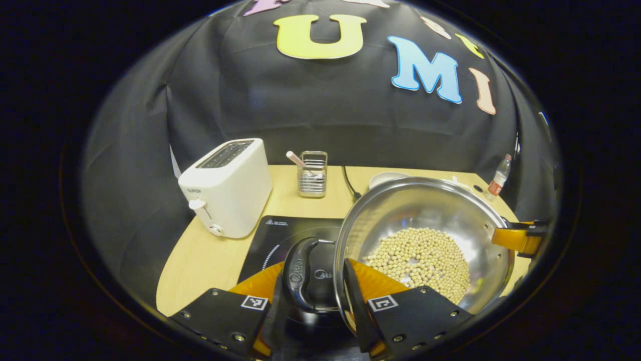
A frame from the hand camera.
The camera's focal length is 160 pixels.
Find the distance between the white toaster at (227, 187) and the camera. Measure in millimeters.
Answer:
Around 250 mm.
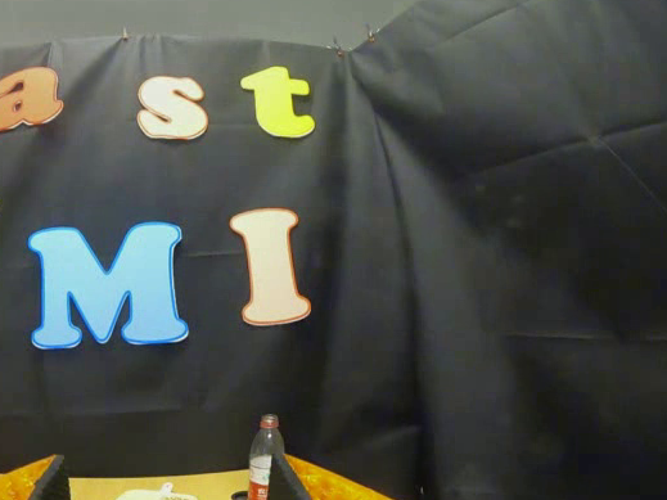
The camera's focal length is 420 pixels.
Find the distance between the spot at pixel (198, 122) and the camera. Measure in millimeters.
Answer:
Around 1046 mm.
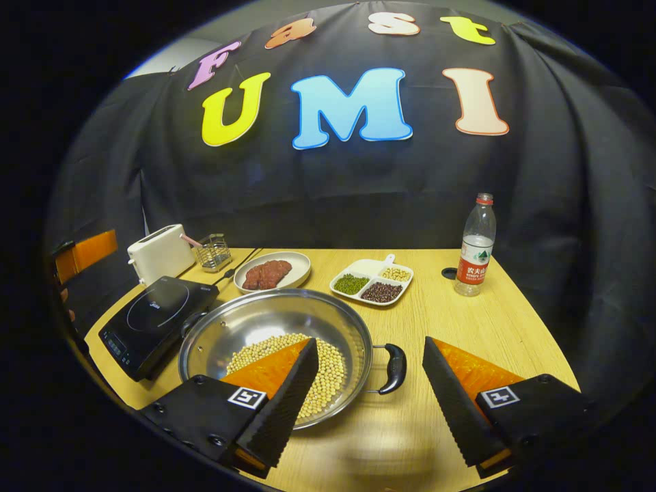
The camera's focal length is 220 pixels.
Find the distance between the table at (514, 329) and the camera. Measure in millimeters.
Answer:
Around 248 mm.
